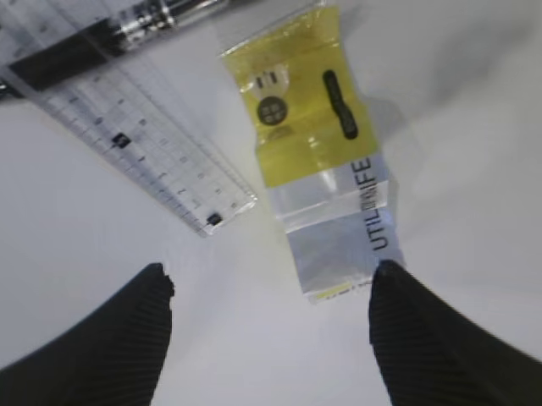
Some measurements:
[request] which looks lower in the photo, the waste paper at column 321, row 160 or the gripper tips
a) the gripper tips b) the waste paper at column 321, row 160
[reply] a
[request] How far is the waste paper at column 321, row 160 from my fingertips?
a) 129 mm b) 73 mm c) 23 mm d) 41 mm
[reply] d
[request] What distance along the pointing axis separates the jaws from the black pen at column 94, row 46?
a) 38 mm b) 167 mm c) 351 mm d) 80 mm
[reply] a
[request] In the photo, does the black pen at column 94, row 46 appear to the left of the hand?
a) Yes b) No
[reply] a
